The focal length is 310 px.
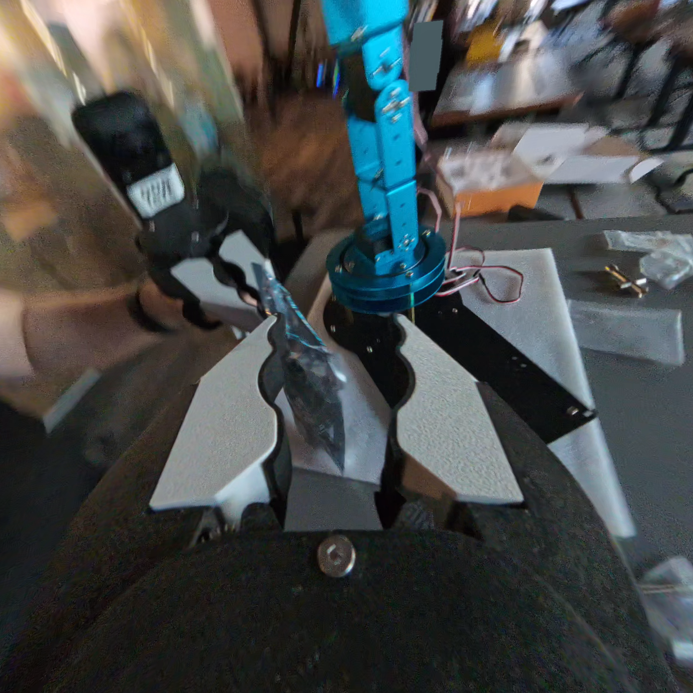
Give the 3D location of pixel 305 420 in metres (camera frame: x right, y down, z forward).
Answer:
(-0.028, 0.050, 0.209)

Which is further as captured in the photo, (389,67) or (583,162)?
(583,162)

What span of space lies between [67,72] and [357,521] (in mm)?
3006

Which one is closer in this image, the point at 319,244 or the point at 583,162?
the point at 319,244

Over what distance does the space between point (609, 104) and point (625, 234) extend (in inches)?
181.40

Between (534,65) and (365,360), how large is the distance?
309.0 centimetres

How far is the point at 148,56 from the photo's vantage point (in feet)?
7.60

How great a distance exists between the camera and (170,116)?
2541mm

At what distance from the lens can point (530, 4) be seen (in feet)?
9.93

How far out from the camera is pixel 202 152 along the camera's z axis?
2855 millimetres

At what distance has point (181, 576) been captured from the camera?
0.05 metres

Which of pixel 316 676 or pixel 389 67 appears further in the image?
pixel 389 67

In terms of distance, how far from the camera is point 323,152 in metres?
4.32

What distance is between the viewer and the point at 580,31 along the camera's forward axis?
15.895ft

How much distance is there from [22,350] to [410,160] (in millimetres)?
452

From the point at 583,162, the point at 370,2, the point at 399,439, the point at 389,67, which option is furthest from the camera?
the point at 583,162

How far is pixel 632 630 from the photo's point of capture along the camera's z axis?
4.7cm

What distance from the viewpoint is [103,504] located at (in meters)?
0.06

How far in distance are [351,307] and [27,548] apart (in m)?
0.33

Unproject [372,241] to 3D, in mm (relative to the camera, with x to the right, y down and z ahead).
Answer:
(23, -96, 280)

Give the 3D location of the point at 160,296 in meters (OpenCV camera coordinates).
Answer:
(-0.179, -0.049, 0.294)

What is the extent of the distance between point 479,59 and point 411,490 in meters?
3.89

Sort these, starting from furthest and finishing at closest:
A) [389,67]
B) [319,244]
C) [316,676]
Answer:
[319,244], [389,67], [316,676]
